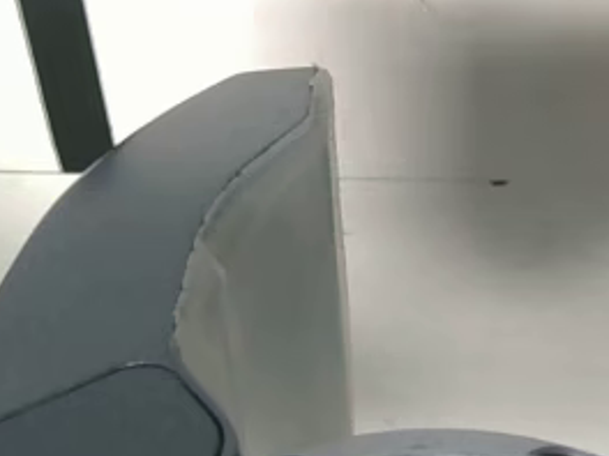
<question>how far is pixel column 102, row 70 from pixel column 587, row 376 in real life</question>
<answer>19.0 centimeters</answer>
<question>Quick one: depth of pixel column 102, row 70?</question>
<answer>26.1 centimeters</answer>
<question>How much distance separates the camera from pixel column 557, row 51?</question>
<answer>24.2 centimeters</answer>
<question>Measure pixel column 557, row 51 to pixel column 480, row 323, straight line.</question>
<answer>10.1 centimeters</answer>
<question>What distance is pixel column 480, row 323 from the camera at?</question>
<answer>30.2 centimeters</answer>
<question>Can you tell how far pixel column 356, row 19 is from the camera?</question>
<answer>24.3 centimeters</answer>
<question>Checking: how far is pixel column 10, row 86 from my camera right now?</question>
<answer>26.8 centimeters</answer>
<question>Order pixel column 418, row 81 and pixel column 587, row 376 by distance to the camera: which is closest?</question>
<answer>pixel column 418, row 81</answer>
